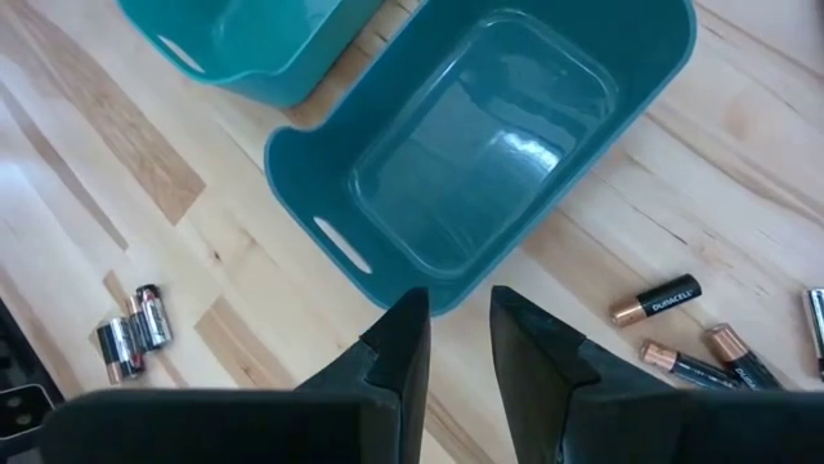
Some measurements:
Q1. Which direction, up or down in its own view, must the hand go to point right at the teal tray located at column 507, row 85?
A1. up

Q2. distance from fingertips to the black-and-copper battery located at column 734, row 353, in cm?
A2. 20.2

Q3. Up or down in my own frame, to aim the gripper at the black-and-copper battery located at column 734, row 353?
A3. down

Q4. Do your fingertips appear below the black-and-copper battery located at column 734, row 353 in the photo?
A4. no

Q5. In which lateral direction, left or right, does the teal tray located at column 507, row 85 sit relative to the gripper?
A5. right

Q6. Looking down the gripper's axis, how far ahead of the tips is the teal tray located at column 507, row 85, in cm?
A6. 20.0

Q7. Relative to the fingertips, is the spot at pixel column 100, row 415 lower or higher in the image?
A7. lower

